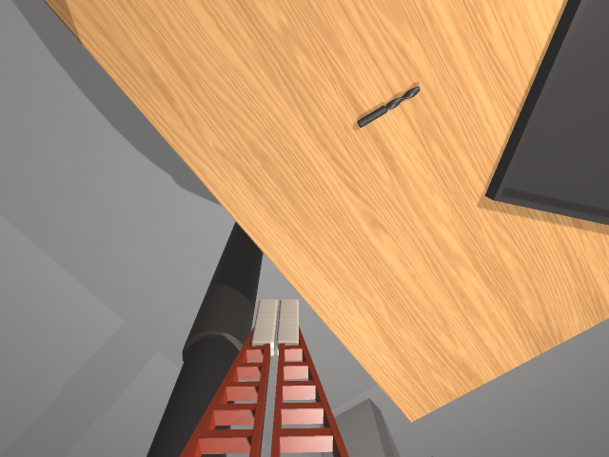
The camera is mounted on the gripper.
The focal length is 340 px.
Out of the surface at [126, 46] and the surface at [591, 176], the one further from the camera is the surface at [591, 176].
Of the pair the surface at [62, 277] and the surface at [344, 126], the one farther out is the surface at [62, 277].
The range offset of the surface at [97, 333] beyond the surface at [465, 73] is 89.0 cm.
In camera coordinates, the surface at [111, 423] has a depth of 142.7 cm.
The distance from the surface at [62, 277] to the surface at [465, 73] is 133.8 cm.
